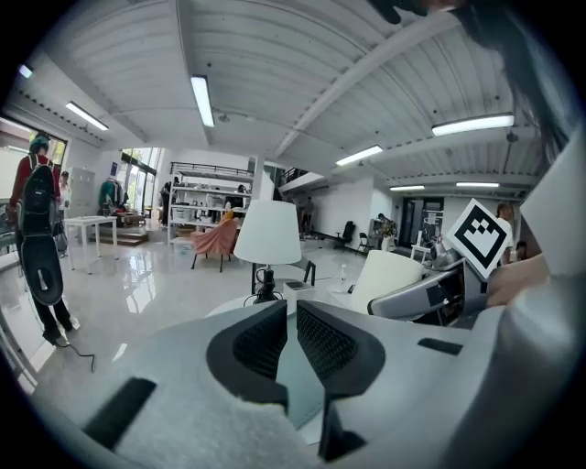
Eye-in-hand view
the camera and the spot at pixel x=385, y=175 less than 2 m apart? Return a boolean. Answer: False
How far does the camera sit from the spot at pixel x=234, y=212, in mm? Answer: Approx. 3387 mm
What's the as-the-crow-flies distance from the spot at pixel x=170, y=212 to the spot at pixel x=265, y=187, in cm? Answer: Approx. 382.5 cm
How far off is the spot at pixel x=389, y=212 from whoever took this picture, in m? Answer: Approx. 4.788 m
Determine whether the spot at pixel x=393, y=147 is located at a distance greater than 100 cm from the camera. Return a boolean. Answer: True
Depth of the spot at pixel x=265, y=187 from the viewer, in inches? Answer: Approx. 221.4 in
